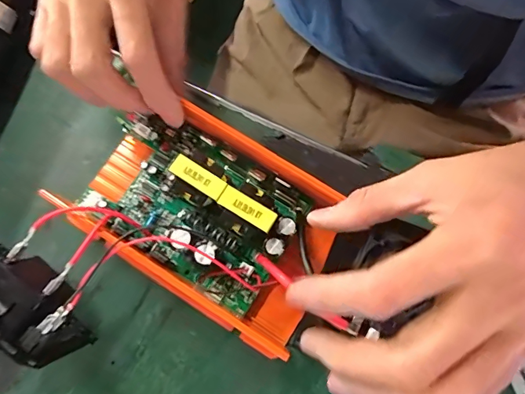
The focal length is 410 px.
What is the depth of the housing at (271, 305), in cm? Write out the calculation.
Endpoints: (37, 189), (288, 358)
Physical size ≈ 18.6 cm
Size in pixels = sqrt((288 - 37)^2 + (358 - 189)^2) = 303 px
Distance from the camera = focal length * physical size / size in pixels = 410 * 18.6 / 303 = 25.2 cm
